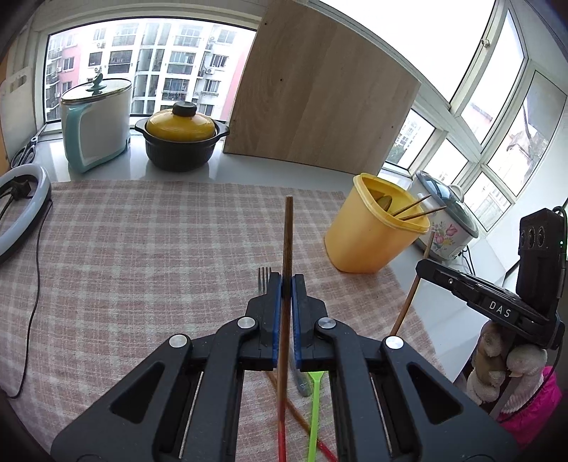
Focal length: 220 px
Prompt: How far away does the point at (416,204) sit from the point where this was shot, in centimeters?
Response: 34.9 centimeters from the camera.

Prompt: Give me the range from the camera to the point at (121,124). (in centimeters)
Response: The depth is 32.0 centimeters.

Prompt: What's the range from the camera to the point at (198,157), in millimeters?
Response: It's roughly 390 millimeters from the lens.

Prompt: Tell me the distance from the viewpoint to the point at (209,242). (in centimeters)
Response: Estimated at 31.2 centimeters.

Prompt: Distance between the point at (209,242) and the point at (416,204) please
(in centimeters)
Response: About 36.2 centimeters apart.

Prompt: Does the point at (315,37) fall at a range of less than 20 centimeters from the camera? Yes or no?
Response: No.

